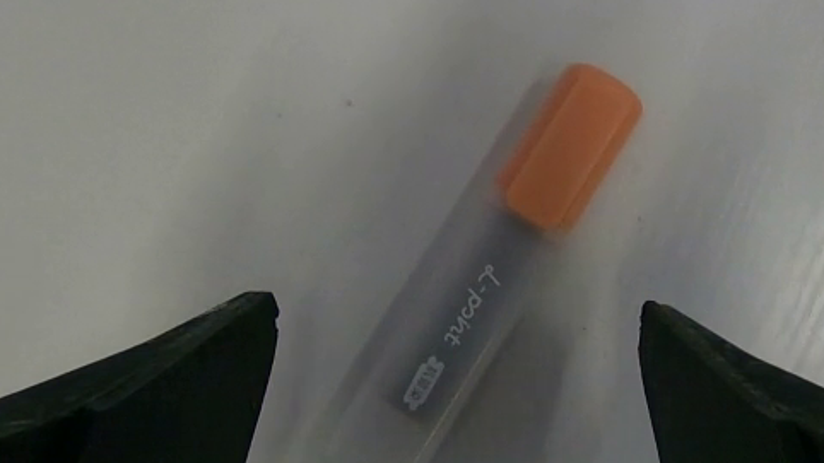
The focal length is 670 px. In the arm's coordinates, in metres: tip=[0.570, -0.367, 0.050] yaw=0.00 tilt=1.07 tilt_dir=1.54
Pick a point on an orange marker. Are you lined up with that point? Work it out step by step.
Orange marker: pixel (414, 376)
Where the gripper would land if it went straight down: (452, 322)
Gap right in the image ~ -0.009 m
Gap up in the image ~ -0.013 m
Image right, in the arm's axes = (cos(yaw), sin(yaw)) = (cos(0.00), sin(0.00)) = (1.000, 0.000)
Image up, in the arm's axes = (-sin(yaw), cos(yaw)) = (0.000, 1.000)
Move = gap right * image right + gap up * image up = -0.009 * (1.000, 0.000) + (-0.013) * (0.000, 1.000) = (-0.009, -0.013) m
Goal = tip + move = (0.570, -0.367) + (-0.009, -0.013) = (0.561, -0.380) m
Length of the move = sqrt((-0.009)**2 + (-0.013)**2) = 0.016 m
Lined up (within 0.02 m)? 0.016 < 0.02, so yes
